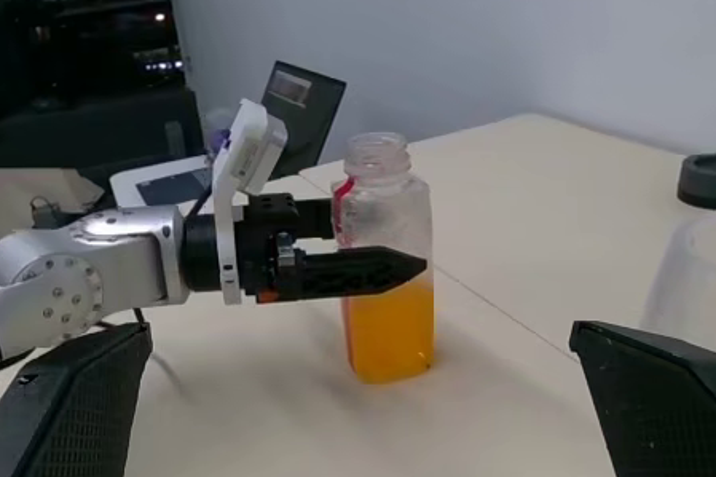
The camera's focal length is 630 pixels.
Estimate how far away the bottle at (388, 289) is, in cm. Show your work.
True size ≈ 15.5 cm
Endpoints: (375, 135), (397, 380)
Size in pixels = √((397 − 375)² + (380 − 135)²) = 246 px
Distance = focal length × true size / size in pixels = 630 × 15.5 / 246 = 39.7 cm
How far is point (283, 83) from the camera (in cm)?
108.0
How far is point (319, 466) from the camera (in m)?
0.354
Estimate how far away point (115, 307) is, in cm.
36.0
